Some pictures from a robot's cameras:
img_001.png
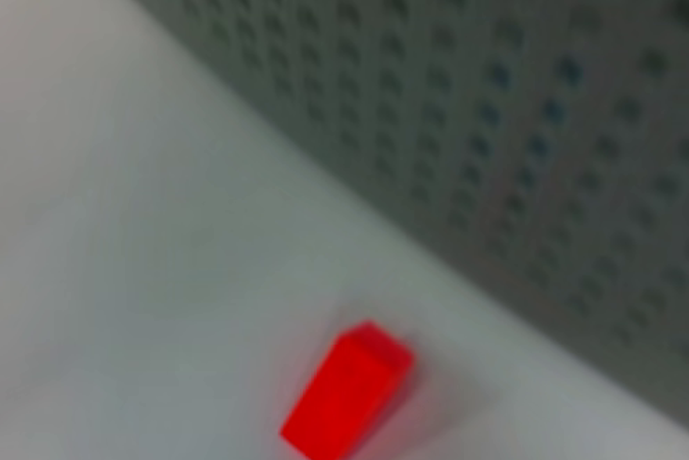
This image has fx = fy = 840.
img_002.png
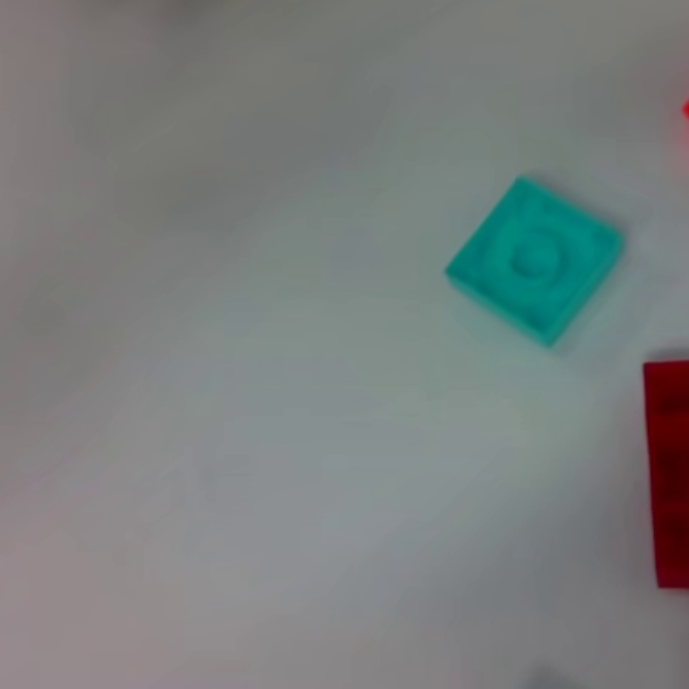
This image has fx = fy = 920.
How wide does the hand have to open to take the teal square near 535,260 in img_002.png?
The teal square near 535,260 in img_002.png is roughly 34mm across.
